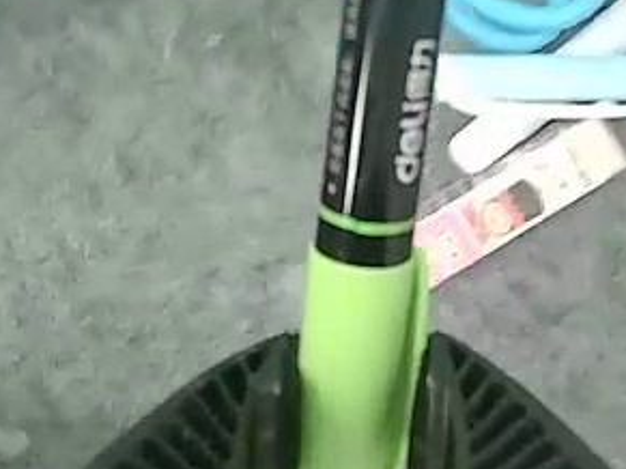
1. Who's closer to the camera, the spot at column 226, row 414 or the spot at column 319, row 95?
spot at column 226, row 414
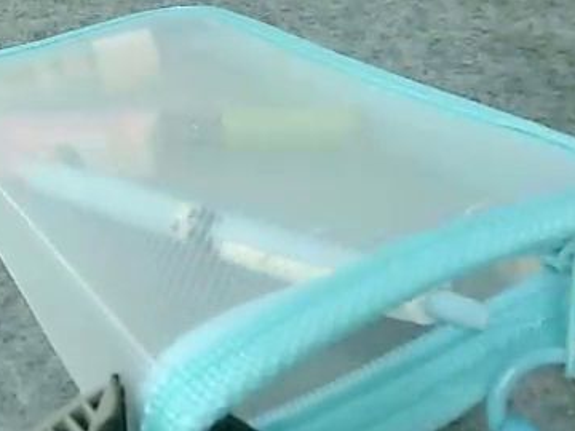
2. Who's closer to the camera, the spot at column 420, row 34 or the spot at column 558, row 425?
spot at column 558, row 425
